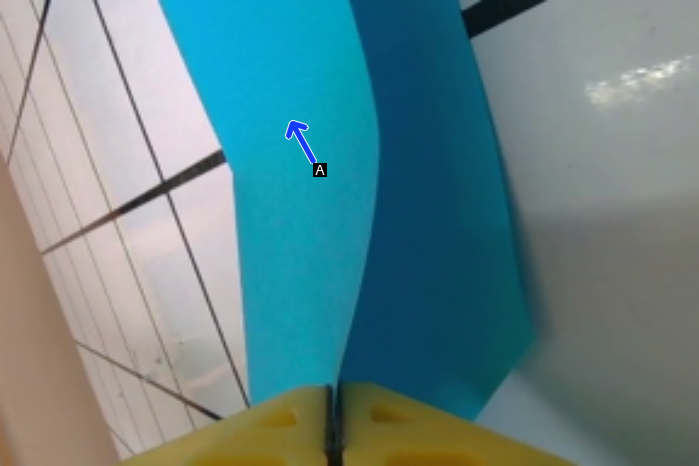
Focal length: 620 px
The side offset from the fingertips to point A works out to 0.8 cm left.
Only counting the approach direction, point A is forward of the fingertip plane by 3.9 cm.
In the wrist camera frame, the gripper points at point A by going up.
